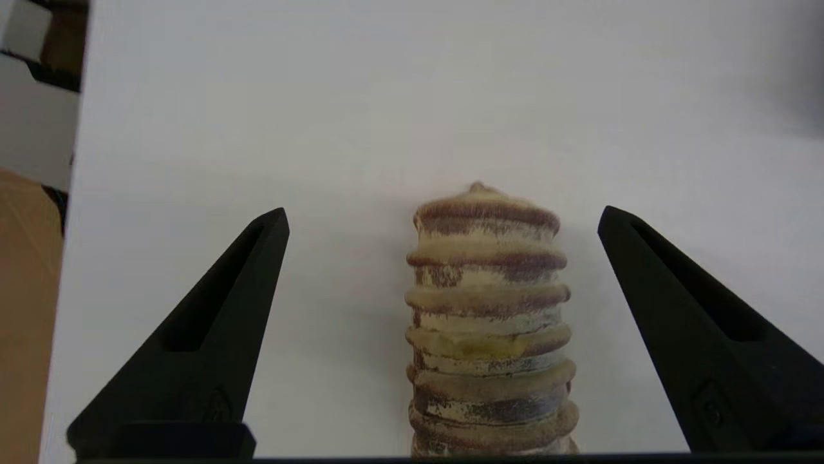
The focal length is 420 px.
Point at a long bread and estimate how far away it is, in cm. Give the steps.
Location: (486, 322)
Opposite edges: (411, 322), (561, 316)
Size in pixels = sqrt((561 - 411)^2 + (322 - 316)^2) = 150 px
Physical size ≈ 5.8 cm
Distance = focal length * physical size / size in pixels = 420 * 5.8 / 150 = 16.2 cm
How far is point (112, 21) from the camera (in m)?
0.223
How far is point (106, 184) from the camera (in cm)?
22.9
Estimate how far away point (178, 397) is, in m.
0.064
